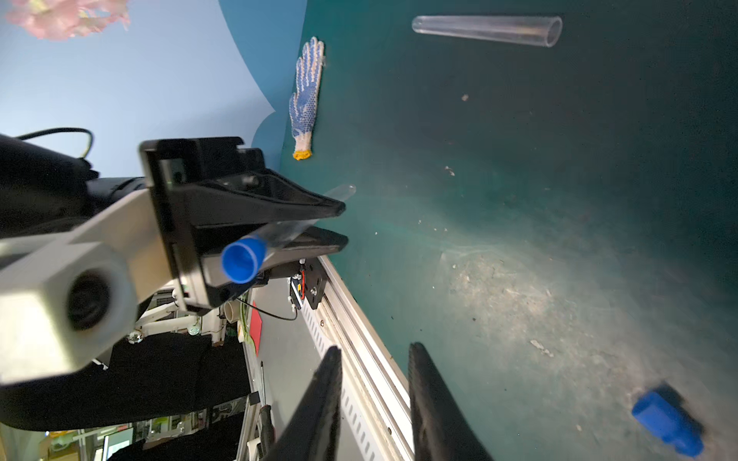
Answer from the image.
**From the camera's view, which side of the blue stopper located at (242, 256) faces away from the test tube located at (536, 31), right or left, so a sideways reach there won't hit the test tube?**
left

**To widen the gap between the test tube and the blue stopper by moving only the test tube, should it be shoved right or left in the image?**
right

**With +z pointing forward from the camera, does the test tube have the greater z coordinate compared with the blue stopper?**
yes

